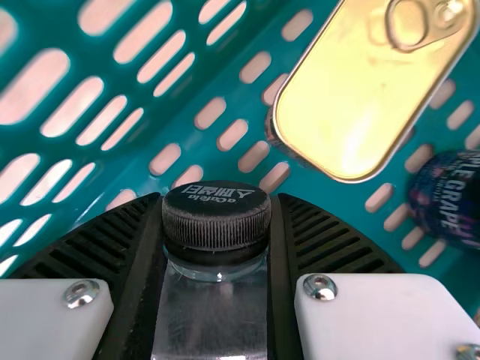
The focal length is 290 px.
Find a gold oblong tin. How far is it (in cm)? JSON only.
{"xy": [362, 82], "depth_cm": 12.6}
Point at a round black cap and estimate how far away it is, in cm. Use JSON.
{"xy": [215, 220], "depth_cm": 9.7}
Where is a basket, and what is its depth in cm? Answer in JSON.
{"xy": [130, 97], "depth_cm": 11.6}
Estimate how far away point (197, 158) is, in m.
0.17
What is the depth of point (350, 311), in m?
0.06
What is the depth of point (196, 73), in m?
0.15
